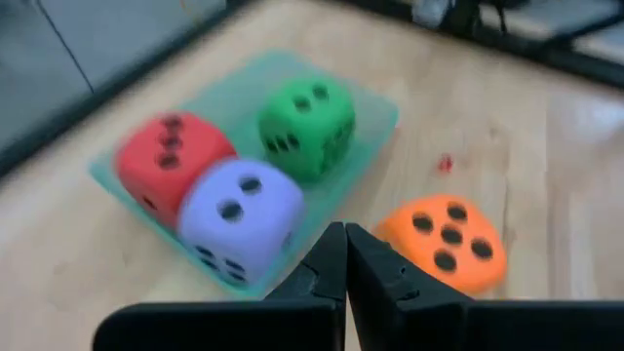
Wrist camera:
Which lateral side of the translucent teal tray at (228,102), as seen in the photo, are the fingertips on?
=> right
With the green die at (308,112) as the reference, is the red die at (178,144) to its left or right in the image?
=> left
